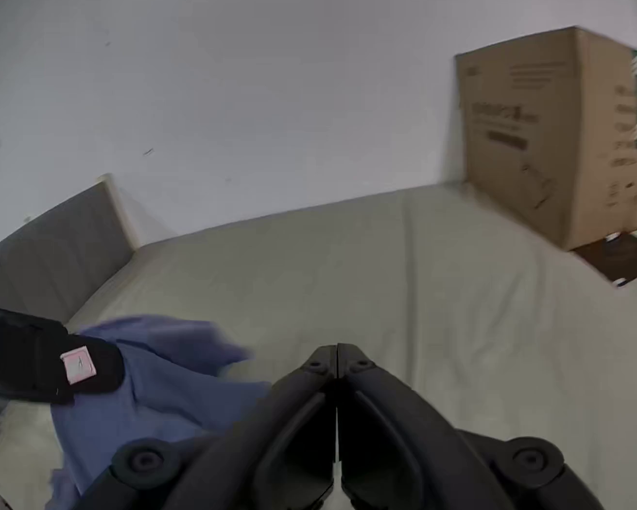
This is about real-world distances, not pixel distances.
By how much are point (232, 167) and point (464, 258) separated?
0.859m

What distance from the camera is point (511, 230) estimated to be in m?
0.596

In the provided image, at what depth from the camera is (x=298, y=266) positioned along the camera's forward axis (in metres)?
0.684

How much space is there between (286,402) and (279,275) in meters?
0.599

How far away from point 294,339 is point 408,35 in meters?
1.010

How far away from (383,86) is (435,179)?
1.341 ft

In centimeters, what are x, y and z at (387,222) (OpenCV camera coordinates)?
(20.3, -9.4, 78.8)

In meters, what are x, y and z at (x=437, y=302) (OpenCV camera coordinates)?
(0.213, 0.088, 0.464)

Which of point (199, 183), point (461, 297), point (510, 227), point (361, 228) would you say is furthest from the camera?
point (199, 183)

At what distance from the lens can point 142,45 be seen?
735mm

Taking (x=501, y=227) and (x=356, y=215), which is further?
(x=356, y=215)

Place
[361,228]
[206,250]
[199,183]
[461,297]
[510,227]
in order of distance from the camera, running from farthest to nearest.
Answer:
[199,183] → [206,250] → [361,228] → [510,227] → [461,297]

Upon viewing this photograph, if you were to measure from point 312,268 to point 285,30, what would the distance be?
807mm

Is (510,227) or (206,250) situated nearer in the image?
(510,227)

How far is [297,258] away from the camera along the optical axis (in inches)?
28.38

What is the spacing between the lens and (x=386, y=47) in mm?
757

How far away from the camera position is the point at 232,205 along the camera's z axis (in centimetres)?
107.2

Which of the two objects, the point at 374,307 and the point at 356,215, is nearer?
the point at 374,307

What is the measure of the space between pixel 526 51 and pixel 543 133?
209 mm

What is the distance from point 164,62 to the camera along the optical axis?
30.78 inches

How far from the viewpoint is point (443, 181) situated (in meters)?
0.996

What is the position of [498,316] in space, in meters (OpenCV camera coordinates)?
(0.300, 0.108, 0.393)

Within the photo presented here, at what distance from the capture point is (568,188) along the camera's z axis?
424 mm
